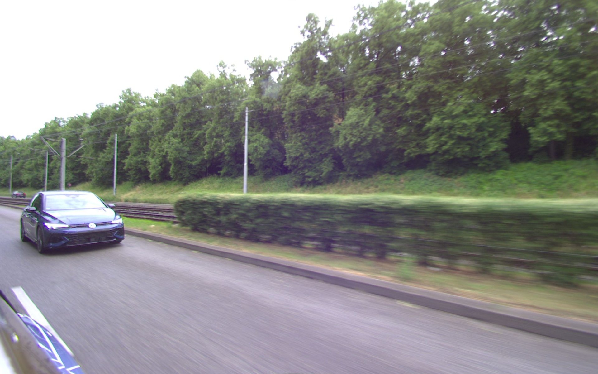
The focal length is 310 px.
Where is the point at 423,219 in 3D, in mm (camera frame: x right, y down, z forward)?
(2245, 567, 5401)

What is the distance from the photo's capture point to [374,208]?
605 cm

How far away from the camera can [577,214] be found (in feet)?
13.6

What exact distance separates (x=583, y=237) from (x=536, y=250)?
571 millimetres

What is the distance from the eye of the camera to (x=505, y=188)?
21.7 meters

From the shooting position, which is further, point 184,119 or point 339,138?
point 184,119

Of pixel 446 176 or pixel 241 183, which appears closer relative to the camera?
pixel 446 176

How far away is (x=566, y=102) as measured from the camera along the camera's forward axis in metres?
20.8

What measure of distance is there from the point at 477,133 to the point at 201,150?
3488 cm

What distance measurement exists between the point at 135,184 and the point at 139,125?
962cm

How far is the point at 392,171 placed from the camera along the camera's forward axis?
94.5 feet

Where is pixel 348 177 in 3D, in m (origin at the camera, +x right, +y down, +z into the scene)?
(5.31, -0.83, 30.42)

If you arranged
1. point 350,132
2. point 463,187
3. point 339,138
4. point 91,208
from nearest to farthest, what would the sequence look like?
point 91,208
point 463,187
point 350,132
point 339,138

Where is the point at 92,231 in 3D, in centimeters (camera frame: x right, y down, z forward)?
(-547, 120, 845)

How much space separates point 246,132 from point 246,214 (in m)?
26.9

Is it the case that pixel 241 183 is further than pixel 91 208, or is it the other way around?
pixel 241 183

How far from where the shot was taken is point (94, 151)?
201ft

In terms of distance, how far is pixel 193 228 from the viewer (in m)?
10.5

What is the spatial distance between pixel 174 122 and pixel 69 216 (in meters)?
44.4

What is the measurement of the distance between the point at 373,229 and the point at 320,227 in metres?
1.21

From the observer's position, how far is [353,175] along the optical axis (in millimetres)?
30015

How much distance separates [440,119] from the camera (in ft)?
81.3

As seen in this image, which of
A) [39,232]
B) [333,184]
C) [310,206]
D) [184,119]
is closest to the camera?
[310,206]
